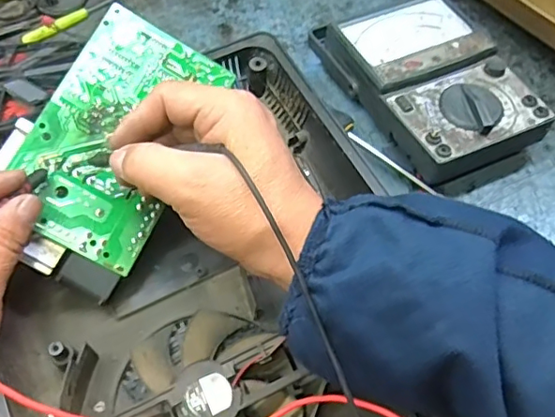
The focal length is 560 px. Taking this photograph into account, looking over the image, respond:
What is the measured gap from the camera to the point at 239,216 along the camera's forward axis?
0.928 feet

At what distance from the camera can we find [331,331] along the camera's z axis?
277mm

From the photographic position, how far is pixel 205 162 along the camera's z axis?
0.287 m

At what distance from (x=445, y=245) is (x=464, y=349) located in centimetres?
4.9

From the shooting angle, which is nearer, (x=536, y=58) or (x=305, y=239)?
(x=305, y=239)

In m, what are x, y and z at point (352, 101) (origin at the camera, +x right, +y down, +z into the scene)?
(0.064, -0.092, 0.482)

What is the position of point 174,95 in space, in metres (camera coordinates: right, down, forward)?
(-0.058, -0.064, 0.309)

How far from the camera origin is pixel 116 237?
14.22 inches

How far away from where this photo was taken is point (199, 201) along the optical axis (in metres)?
0.281

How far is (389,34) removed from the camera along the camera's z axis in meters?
0.477

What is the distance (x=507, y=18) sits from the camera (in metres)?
0.534

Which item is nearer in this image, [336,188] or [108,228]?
[108,228]

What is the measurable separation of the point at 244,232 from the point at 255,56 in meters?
0.205

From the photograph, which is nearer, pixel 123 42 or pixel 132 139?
pixel 132 139

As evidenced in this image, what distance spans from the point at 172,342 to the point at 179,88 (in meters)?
0.161

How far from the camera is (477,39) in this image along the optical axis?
0.459 meters

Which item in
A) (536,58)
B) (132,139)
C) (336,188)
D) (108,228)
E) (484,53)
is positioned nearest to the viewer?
(132,139)

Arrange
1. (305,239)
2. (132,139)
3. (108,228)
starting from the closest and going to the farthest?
1. (305,239)
2. (132,139)
3. (108,228)

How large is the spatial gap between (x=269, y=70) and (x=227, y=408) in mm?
259

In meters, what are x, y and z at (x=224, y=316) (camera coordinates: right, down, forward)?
(-0.035, 0.070, 0.360)

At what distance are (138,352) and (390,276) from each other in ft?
0.548

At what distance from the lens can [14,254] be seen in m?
0.301

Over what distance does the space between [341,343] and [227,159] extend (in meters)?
0.109
